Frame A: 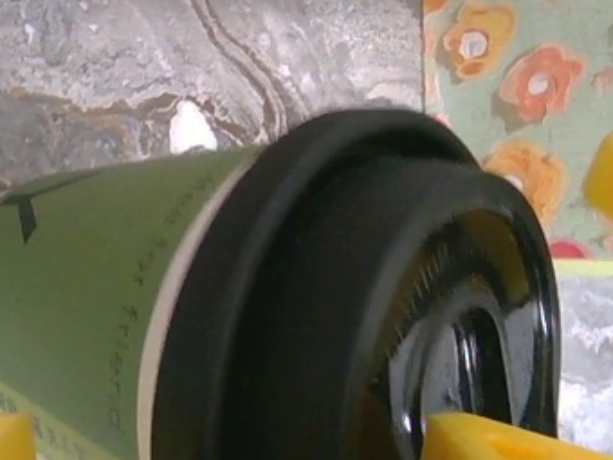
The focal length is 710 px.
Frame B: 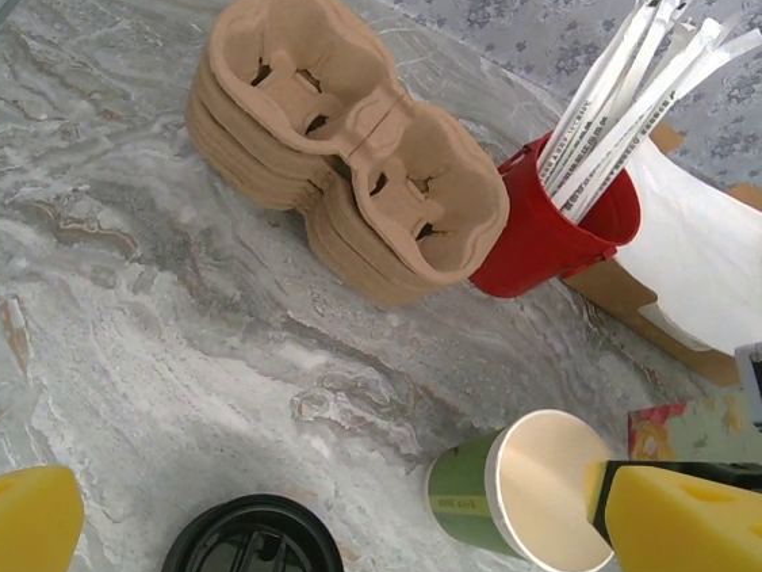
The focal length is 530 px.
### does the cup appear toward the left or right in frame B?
Right

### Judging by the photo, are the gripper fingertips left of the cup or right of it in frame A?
Right

